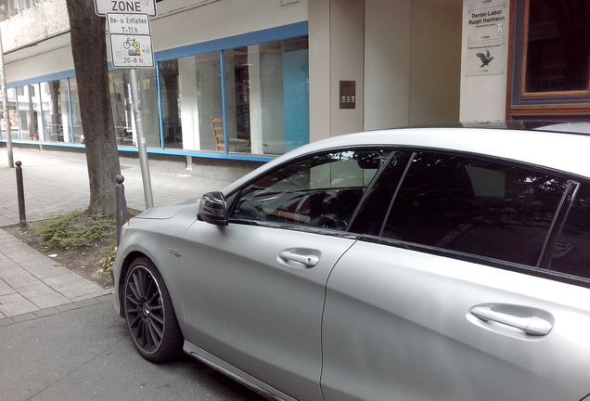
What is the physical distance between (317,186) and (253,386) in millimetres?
1237

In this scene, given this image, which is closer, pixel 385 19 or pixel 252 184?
pixel 252 184

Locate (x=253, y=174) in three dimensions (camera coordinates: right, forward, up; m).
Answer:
(-0.26, 3.29, 0.17)

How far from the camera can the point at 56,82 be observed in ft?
67.9

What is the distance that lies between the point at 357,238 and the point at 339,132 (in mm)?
6387

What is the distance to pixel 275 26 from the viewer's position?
1057 centimetres

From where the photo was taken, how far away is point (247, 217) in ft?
10.5

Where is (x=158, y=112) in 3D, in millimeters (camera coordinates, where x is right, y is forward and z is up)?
(-3943, 15055, 2526)

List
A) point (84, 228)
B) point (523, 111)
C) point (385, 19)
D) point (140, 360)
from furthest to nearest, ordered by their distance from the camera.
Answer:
point (385, 19) → point (84, 228) → point (523, 111) → point (140, 360)

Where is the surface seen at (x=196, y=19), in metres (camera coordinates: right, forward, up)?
(-2.40, 12.69, 4.38)

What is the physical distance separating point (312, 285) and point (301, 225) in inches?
17.8

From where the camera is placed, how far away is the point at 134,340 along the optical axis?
158 inches

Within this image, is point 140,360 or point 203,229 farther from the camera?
point 140,360

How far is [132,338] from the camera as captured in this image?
409 cm

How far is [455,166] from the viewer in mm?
2309

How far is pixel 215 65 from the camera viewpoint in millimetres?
12609

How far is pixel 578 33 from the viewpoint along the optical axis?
223 inches

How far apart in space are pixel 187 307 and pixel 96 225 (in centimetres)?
439

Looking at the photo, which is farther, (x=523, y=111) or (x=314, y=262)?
(x=523, y=111)

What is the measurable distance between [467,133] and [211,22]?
10954 mm

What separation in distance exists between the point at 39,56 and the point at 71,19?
53.0 feet

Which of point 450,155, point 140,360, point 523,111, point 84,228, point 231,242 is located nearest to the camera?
point 450,155

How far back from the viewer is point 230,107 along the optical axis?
12594 mm
